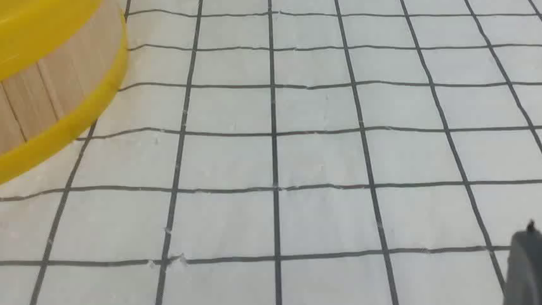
Is distance camera to pixel (191, 168) smaller than 69 cm?
Answer:
yes
Need depth of pixel (220, 26) from the camera. Give it in cm. Tell me briefly.
Answer:
The z-distance from the camera to pixel (220, 26) is 38.9 cm.
Locate the basket and estimate the distance from the camera (cm).
Answer:
(2, 113), 27.1 cm
